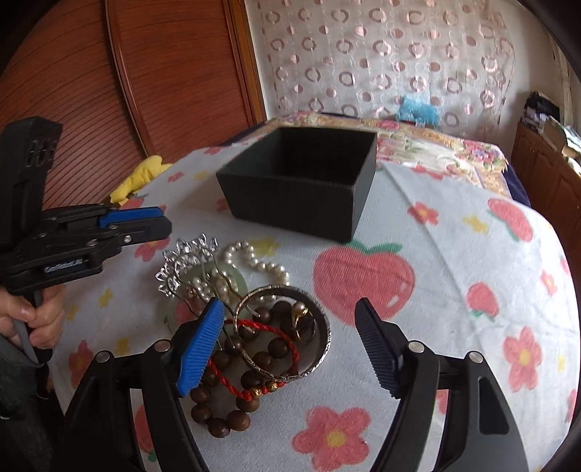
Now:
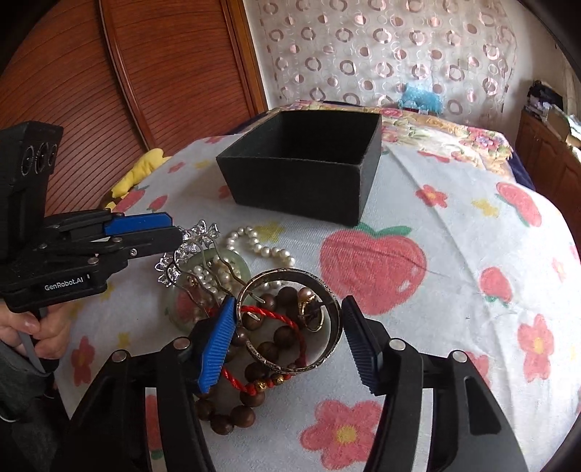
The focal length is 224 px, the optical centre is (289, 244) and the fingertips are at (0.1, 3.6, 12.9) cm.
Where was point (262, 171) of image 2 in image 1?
[259, 188]
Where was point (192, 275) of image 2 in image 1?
[191, 286]
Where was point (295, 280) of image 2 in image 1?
[288, 295]
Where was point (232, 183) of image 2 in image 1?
[230, 196]
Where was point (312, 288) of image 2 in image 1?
[305, 302]
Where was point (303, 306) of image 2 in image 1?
[297, 319]
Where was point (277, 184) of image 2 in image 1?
[273, 201]
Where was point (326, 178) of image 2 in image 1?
[320, 197]
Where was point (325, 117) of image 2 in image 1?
[323, 135]
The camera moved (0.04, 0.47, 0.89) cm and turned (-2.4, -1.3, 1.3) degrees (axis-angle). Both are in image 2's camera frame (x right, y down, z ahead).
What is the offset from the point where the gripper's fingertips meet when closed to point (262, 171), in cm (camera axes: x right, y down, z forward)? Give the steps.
Same point in image 1: (259, 188)
Lens distortion: small
With the camera's turn undone = (259, 188) rotated by (2.4, 1.3, -1.3) degrees = (262, 179)
Disparity in y = 179 - 171 = 8 px, too small to triangulate
Depth ≈ 17.2 cm
Right of the camera ≈ -2.2 cm
Down from the camera ≈ -5.9 cm
From the fingertips = (right, down, depth) - fingertips = (-2.2, -5.9, 17.2) - (0.1, 3.6, 12.9) = (-2.3, -9.5, 4.3) cm
Between the fingers? no
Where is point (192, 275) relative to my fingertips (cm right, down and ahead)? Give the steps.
Same point in image 1: (191, 286)
Lens distortion: small
With the camera's turn undone = (191, 286) rotated by (2.4, 1.3, -1.3) degrees = (199, 278)
Disparity in x = 199 - 192 = 7 px, too small to triangulate
Depth ≈ 15.8 cm
Right of the camera ≈ -7.4 cm
Down from the camera ≈ 2.3 cm
From the fingertips = (right, down, depth) - fingertips = (-7.4, 2.3, 15.8) - (0.1, 3.6, 12.9) = (-7.5, -1.3, 2.9) cm
Between the fingers? no
